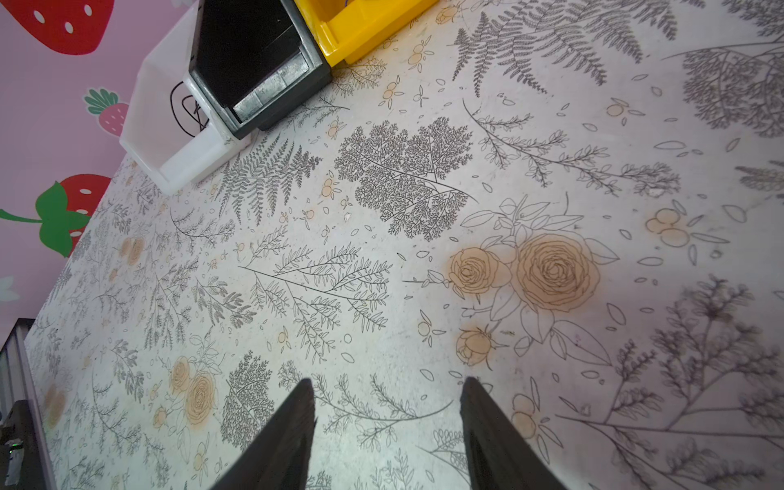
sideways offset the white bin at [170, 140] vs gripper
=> 26.8 cm left
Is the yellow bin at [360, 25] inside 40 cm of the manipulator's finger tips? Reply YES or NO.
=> YES
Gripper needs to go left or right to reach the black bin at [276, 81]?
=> left
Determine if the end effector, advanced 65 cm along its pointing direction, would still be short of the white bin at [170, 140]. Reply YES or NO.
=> NO
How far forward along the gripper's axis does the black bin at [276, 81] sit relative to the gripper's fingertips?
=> ~23.3 cm
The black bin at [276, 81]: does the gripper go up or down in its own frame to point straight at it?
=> up
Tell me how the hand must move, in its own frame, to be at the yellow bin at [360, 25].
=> 1.9 cm left, 13.3 cm up and 22.1 cm forward
